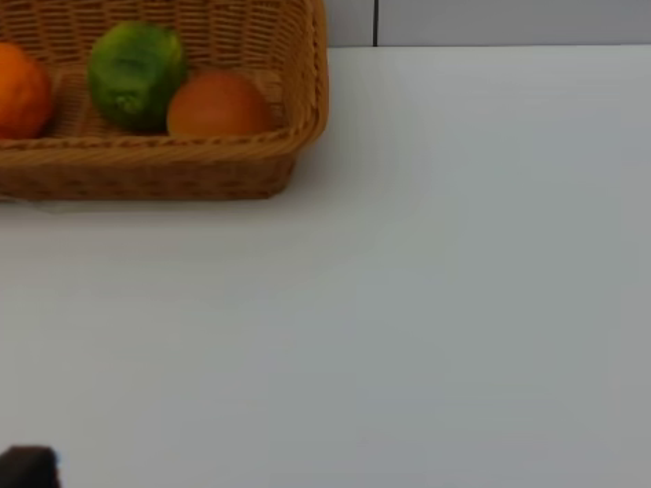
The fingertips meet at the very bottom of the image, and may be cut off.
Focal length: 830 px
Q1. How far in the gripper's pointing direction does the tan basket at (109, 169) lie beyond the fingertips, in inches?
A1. 15.8 inches

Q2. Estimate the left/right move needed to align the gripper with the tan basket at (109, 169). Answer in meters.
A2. left 0.154 meters

